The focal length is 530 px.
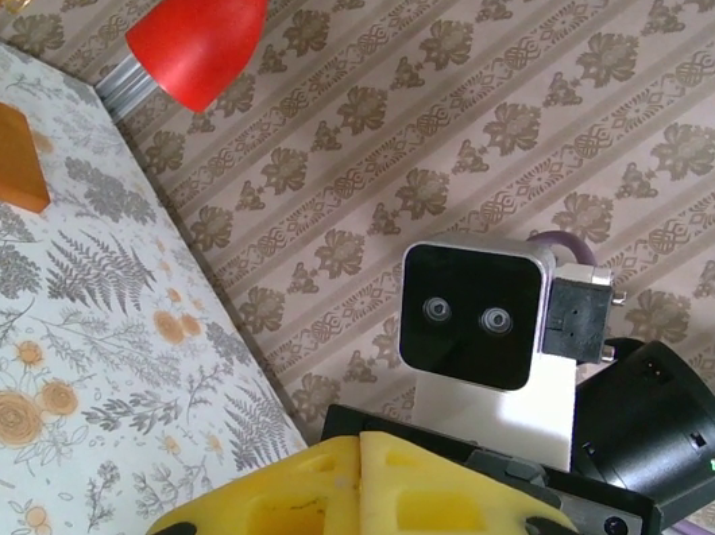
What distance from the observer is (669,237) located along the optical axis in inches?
23.95

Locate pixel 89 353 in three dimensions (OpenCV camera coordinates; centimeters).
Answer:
(-21.9, 7.1, 42.4)

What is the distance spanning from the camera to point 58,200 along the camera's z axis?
1.687ft

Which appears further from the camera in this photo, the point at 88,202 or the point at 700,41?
the point at 700,41

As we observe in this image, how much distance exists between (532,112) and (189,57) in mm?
426

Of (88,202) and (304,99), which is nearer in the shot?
(88,202)

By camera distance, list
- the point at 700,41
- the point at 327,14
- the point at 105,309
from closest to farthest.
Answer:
1. the point at 105,309
2. the point at 700,41
3. the point at 327,14

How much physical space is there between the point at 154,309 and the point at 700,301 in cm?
60.4

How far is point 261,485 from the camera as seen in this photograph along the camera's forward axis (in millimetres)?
73

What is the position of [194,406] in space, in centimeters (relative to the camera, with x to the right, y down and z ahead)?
(-15.7, 13.4, 50.2)

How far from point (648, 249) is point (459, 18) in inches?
14.65

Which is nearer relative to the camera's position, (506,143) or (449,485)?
(449,485)

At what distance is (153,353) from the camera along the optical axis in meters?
0.49

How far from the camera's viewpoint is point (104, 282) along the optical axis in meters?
0.50

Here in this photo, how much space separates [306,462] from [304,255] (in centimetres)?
64.1

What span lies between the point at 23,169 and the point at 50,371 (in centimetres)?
20.1

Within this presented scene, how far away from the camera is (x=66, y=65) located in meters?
0.71

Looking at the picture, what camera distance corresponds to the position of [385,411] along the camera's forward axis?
67.8cm

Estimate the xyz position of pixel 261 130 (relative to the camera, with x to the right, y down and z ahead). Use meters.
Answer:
(-0.136, -0.194, 0.739)

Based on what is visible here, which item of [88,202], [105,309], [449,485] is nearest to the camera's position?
[449,485]

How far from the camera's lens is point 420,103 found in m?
0.69

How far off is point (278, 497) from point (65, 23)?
766mm

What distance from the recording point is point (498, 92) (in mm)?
663
